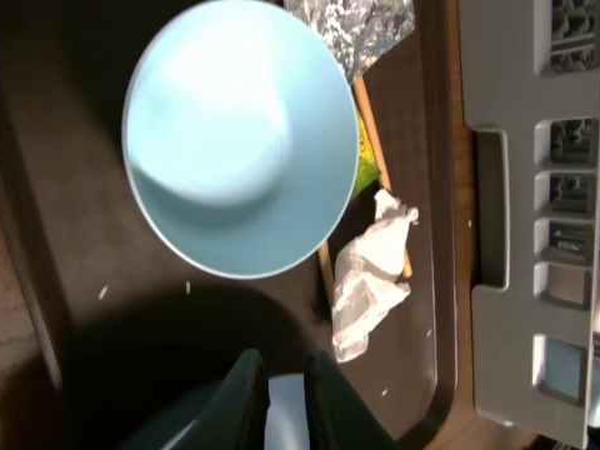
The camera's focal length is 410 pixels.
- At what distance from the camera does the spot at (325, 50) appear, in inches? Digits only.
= 7.6
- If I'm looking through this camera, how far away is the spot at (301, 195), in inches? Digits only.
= 8.9
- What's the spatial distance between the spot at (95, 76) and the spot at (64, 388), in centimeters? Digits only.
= 14.2
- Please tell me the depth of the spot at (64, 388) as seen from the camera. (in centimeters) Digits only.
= 18.2
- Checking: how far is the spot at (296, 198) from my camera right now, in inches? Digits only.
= 9.0
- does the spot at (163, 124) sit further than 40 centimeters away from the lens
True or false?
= False.
